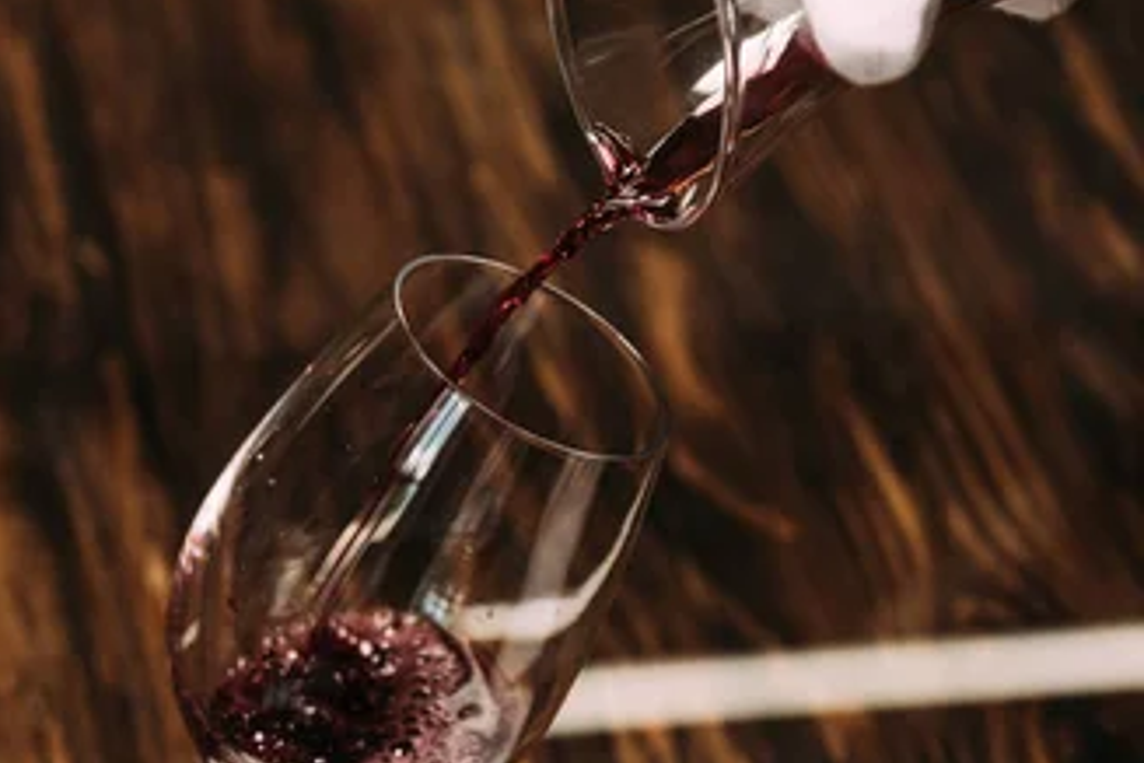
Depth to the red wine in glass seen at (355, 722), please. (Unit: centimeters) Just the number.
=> 77.0
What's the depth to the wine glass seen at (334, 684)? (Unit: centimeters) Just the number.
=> 77.0
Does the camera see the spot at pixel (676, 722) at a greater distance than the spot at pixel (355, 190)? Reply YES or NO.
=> NO
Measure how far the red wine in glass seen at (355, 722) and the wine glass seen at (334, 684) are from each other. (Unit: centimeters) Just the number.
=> 0.8
